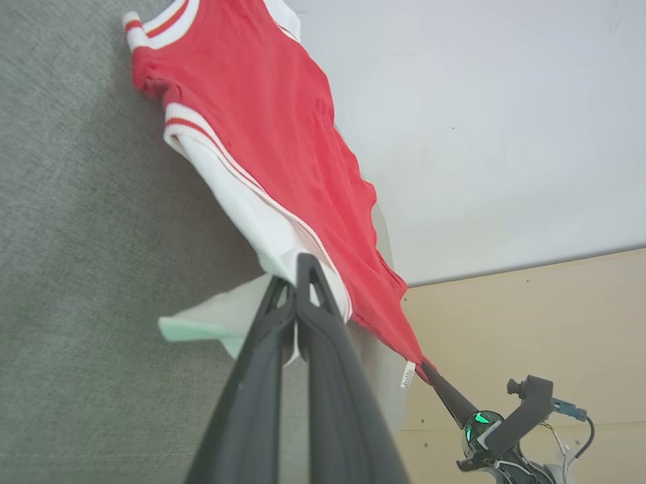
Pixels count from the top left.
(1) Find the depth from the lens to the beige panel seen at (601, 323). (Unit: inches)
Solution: 44.1 in
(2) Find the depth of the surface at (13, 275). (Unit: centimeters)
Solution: 11.2 cm
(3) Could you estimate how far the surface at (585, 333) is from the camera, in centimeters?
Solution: 114.0 cm
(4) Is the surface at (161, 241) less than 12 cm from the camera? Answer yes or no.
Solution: No
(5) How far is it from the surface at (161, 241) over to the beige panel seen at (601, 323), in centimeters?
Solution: 141.8 cm
